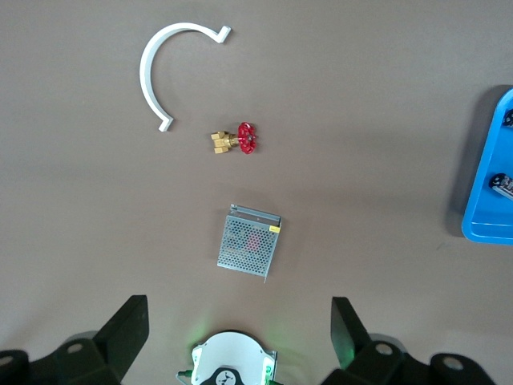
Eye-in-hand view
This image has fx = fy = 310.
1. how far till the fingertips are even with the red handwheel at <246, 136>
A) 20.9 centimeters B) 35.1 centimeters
B)
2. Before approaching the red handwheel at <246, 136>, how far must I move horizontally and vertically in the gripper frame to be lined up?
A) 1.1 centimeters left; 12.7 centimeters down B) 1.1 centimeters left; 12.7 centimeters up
B)
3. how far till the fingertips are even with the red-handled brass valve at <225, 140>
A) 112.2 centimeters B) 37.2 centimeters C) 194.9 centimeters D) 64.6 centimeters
B)
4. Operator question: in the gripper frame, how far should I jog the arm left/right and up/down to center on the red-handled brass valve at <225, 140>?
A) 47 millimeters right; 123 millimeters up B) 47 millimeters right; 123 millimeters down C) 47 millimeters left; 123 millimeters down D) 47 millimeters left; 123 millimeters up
D)
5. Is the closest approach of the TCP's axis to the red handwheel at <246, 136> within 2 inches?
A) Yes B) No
B)
